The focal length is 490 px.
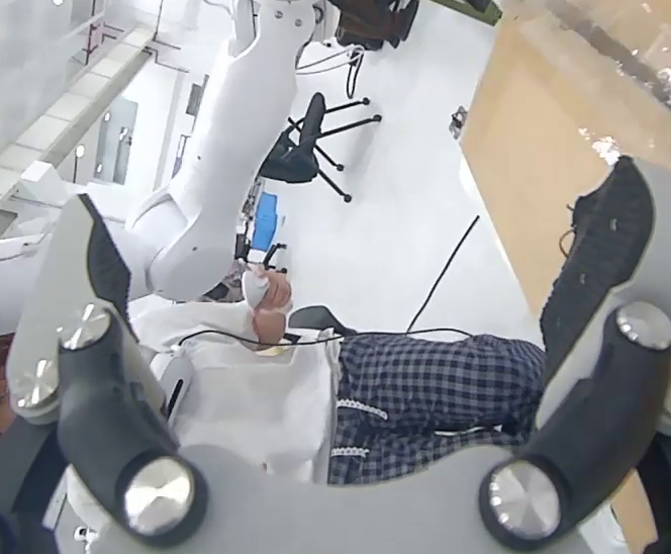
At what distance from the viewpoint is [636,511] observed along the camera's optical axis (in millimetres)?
174

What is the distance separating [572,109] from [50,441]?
227 mm

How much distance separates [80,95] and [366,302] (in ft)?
15.025

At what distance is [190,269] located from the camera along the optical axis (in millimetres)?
491

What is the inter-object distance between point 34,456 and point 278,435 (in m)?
0.889

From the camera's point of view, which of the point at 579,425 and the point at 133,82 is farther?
the point at 133,82

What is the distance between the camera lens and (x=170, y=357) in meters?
0.911

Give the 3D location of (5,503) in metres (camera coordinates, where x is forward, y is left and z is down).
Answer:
(0.074, 0.046, 0.031)

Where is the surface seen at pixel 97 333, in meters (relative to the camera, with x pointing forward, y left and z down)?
(0.086, 0.040, 0.009)

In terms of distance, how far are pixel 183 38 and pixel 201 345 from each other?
5.429m

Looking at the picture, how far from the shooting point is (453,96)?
2144mm

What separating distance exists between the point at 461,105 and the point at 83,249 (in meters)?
2.177

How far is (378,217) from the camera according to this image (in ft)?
8.869

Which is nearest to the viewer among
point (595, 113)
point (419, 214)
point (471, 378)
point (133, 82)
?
point (595, 113)

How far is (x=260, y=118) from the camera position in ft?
1.411

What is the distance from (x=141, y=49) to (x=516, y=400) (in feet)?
19.999

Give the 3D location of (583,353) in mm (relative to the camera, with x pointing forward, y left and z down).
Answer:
(77, -38, 12)

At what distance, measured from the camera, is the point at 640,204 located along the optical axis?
0.081 meters

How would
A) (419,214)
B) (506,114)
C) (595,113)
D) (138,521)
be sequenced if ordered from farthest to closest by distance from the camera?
1. (419,214)
2. (506,114)
3. (595,113)
4. (138,521)

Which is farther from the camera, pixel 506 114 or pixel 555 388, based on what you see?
pixel 506 114

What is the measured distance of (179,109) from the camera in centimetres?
551.0

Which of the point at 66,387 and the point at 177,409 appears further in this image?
the point at 177,409

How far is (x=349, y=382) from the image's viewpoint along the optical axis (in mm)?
953
